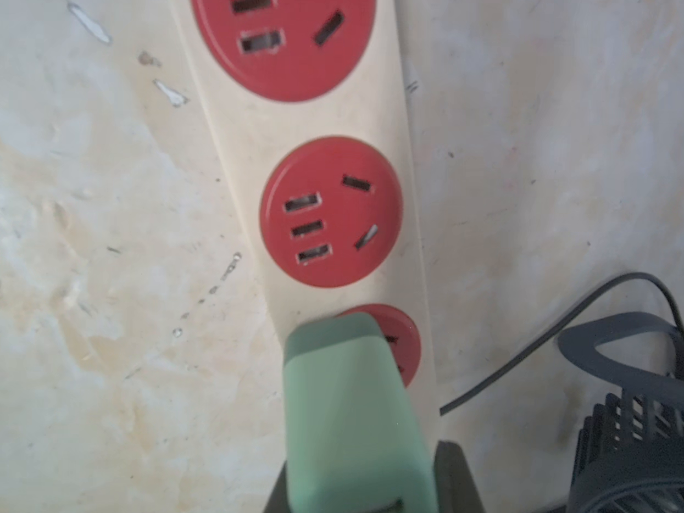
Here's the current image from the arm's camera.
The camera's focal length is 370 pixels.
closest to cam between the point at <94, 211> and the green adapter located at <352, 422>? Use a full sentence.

In this photo, of the point at <94, 211> and the green adapter located at <352, 422>, the one closer to the camera is the green adapter located at <352, 422>.

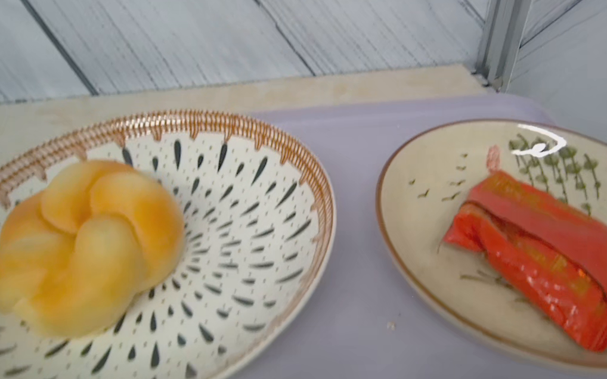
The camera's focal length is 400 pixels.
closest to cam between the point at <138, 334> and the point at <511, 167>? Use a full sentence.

In this photo, of the point at <138, 334> and the point at <511, 167>, the one closer to the camera is the point at <138, 334>.

